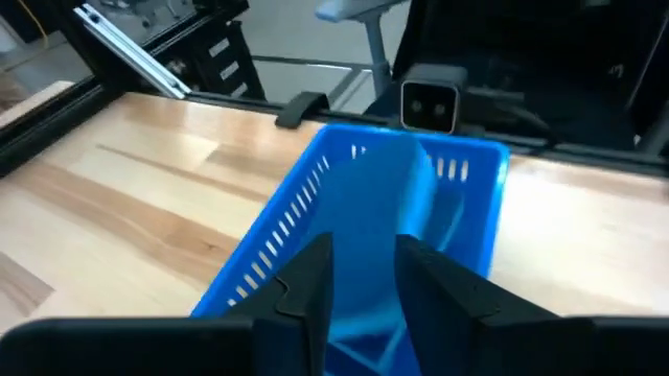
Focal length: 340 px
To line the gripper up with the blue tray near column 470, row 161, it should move 6.5 cm right and 0.7 cm up.
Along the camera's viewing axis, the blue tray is 18.9 cm out.
